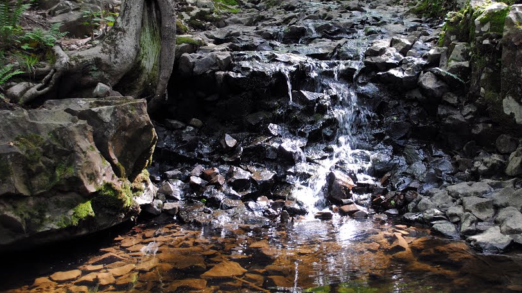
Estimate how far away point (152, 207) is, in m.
6.059
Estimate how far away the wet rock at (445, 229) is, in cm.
544.5
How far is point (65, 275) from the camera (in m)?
4.344
